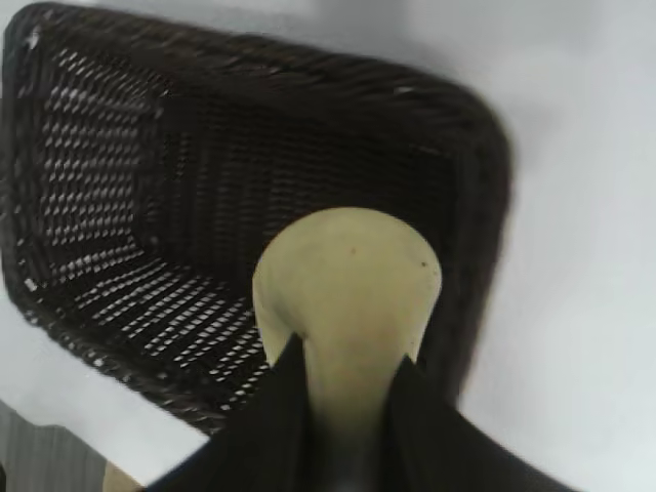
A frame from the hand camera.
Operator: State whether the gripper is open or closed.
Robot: Closed around an object
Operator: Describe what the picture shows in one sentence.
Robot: A dark gripper holds a pale yellow, rounded object over a dark brown woven basket on a white surface.
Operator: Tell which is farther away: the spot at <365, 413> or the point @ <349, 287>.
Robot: The point @ <349, 287>.
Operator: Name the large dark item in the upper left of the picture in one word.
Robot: Basket
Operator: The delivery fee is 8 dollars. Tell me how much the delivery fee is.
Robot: 8 dollars
